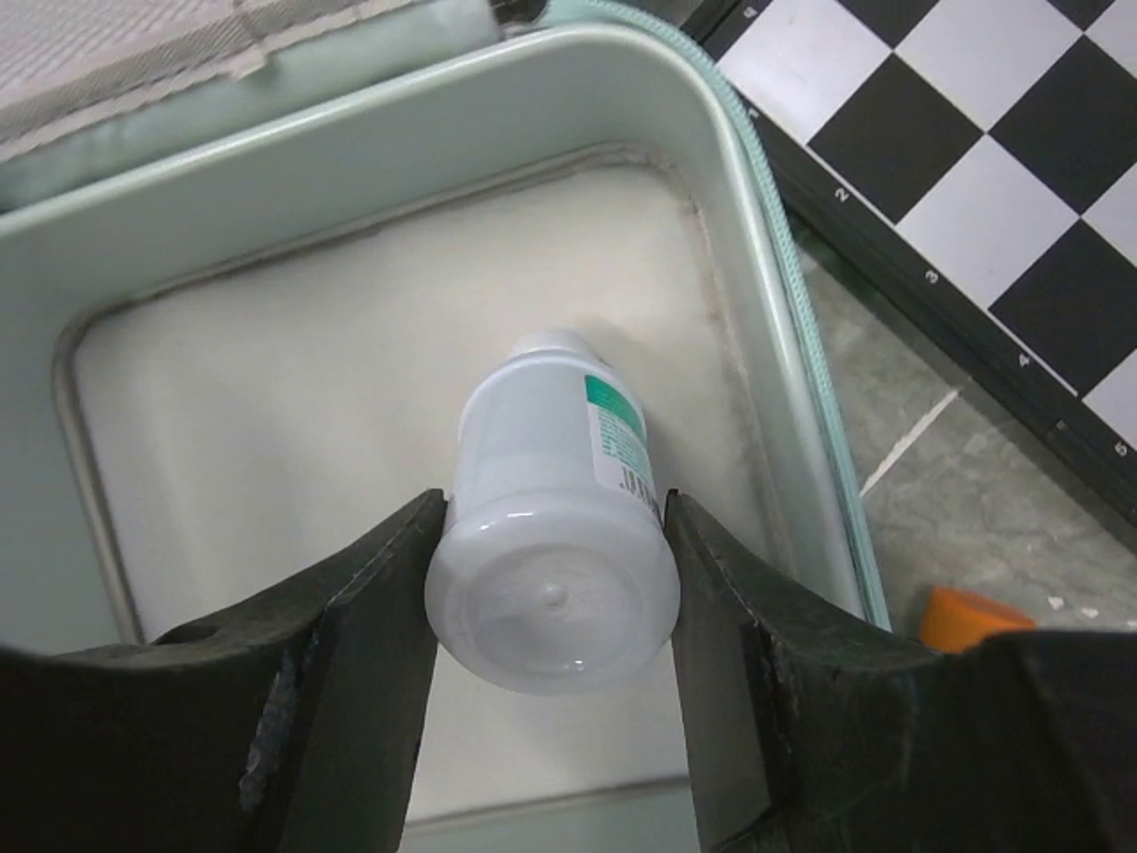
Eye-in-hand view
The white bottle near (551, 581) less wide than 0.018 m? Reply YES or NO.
NO

